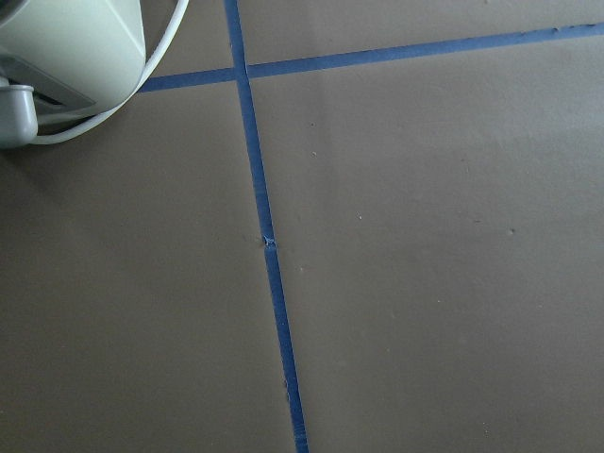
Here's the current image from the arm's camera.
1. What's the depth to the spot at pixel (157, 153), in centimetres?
33.5 cm
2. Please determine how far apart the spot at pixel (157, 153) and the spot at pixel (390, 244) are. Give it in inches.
7.8 in
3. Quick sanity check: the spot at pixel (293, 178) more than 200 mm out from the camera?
Yes
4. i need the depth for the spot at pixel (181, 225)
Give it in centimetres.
34.0 cm
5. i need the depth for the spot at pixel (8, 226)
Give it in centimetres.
32.5 cm
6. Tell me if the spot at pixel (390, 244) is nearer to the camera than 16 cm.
No
